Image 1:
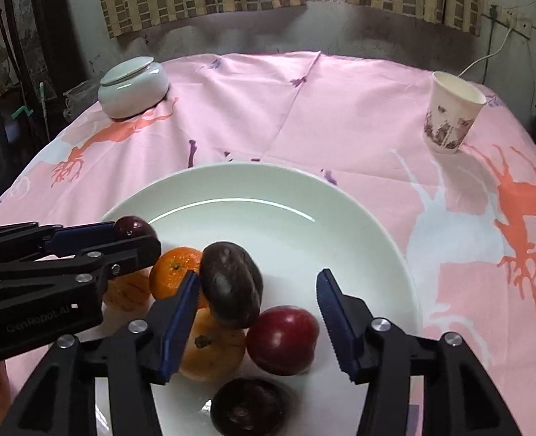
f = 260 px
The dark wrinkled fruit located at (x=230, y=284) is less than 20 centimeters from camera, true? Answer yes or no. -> Yes.
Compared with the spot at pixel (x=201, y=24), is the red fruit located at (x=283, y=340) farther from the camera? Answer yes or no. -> No.
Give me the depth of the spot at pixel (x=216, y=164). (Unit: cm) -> 21.8 centimeters.
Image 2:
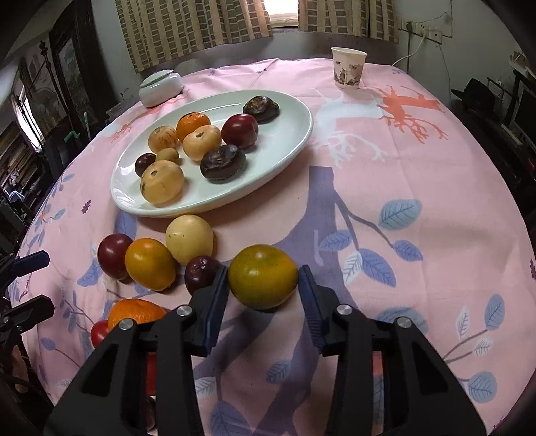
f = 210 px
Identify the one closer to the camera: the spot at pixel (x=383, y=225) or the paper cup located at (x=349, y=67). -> The spot at pixel (x=383, y=225).
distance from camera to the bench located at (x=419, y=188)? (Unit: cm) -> 15.2 centimeters.
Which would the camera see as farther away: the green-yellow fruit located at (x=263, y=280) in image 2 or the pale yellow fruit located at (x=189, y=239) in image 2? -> The pale yellow fruit.
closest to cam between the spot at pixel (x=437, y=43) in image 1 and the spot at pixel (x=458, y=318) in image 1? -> The spot at pixel (x=458, y=318) in image 1.
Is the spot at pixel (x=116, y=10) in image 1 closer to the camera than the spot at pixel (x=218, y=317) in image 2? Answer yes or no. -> No.
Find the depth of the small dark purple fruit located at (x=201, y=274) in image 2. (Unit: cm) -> 12.2 centimeters.
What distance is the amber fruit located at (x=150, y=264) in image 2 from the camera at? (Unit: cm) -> 12.3 centimeters.
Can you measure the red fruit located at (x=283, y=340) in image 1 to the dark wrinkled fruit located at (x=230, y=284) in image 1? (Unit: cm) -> 4.0 centimeters.
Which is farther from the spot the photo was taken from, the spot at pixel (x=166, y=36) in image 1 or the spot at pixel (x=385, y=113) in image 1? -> The spot at pixel (x=166, y=36) in image 1.
